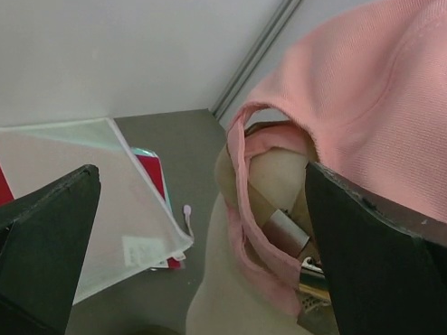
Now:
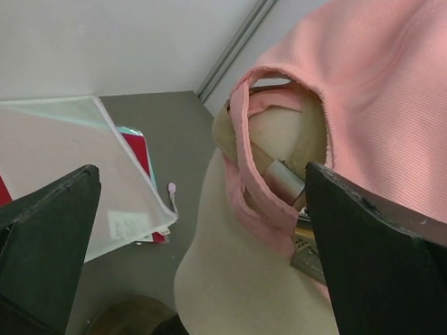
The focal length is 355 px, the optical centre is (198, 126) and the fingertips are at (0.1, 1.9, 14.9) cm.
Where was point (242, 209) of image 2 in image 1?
[244, 262]
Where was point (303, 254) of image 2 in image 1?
[311, 314]
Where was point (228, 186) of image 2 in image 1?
[230, 234]
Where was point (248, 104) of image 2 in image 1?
[244, 146]
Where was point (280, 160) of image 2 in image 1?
[282, 210]
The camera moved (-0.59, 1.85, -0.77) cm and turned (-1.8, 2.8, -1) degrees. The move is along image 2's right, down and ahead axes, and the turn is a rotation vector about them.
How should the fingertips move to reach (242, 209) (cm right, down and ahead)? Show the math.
In image 1: (244, 262)
Lens distortion: small
Without the rotation = (244, 262) rotated by (1.8, -2.8, 1) degrees = (224, 249)
Parallax in y = 249 - 209 = 40 px
Pixels from centre = 249 - 126 = 123 px
Depth = (focal length * move down - pixels from centre * move ahead) / parallax = (355 * 1.85 - 123 * (-0.77)) / 40 = (656.75 - (-94.71)) / 40 = 751.46 / 40 = 18.8 cm
Right of the camera = (x - centre x) * depth / focal length = (242 - 198) * 18.8 / 355 = 2.3 cm
Down from the camera = (y - centre y) * depth / focal length = (209 - 126) * 18.8 / 355 = 4.4 cm
From the fingertips = (right, down, depth) - fingertips = (2.3, 4.4, 18.8) - (0.1, 1.9, 14.9) = (2.2, 2.5, 3.9) cm
Is that point where the fingertips would close? no
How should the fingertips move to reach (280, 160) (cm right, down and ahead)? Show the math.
In image 1: (282, 210)
Lens distortion: small
Without the rotation = (282, 210) rotated by (1.8, -2.8, 1) degrees = (262, 199)
Parallax in y = 199 - 160 = 39 px
Pixels from centre = 199 - 126 = 73 px
Depth = (focal length * move down - pixels from centre * move ahead) / parallax = (355 * 1.85 - 73 * (-0.77)) / 39 = (656.75 - (-56.21)) / 39 = 712.96 / 39 = 18.3 cm
Right of the camera = (x - centre x) * depth / focal length = (280 - 198) * 18.3 / 355 = 4.2 cm
Down from the camera = (y - centre y) * depth / focal length = (160 - 126) * 18.3 / 355 = 1.8 cm
From the fingertips = (right, down, depth) - fingertips = (4.2, 1.8, 18.3) - (0.1, 1.9, 14.9) = (4.1, -0.1, 3.4) cm
Is that point where the fingertips would close? no
